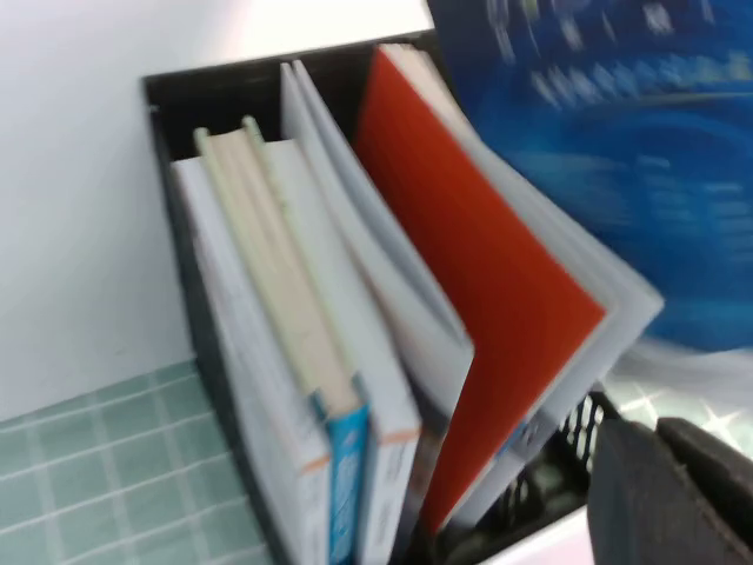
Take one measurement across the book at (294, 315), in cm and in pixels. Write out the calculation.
True size ~ 21.4 cm
Opposite edges: (235, 130), (356, 509)
Apparent size = sqrt((356 - 235)**2 + (509 - 130)**2) = 398 px
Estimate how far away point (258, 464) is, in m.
0.426
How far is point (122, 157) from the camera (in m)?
0.430
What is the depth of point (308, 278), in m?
0.336
